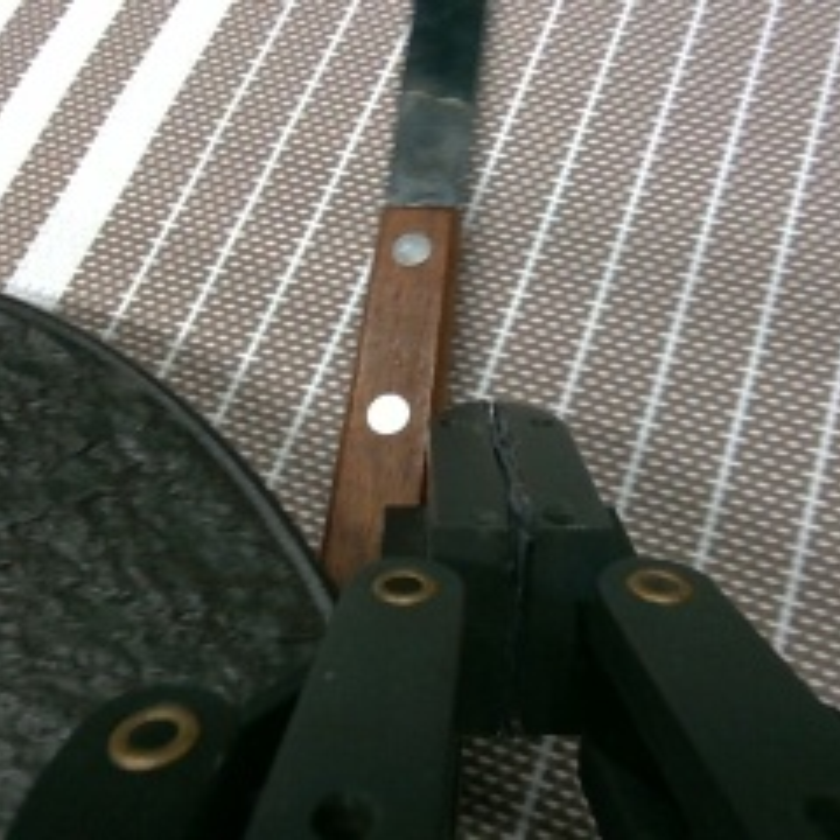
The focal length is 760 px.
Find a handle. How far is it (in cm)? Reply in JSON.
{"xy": [397, 393], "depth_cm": 9.5}
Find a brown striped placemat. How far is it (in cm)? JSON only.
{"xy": [785, 211], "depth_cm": 12.7}
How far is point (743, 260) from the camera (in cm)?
12.4
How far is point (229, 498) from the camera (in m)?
0.093
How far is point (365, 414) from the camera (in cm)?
9.4
